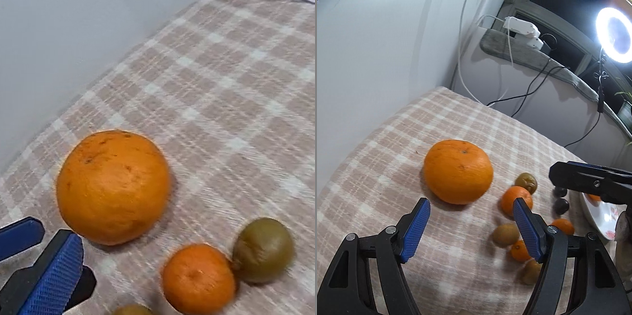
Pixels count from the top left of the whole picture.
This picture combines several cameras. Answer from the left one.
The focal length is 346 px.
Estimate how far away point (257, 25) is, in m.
0.298
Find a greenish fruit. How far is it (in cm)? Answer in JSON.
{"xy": [263, 250], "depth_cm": 16.1}
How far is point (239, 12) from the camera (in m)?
0.316
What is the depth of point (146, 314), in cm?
16.7
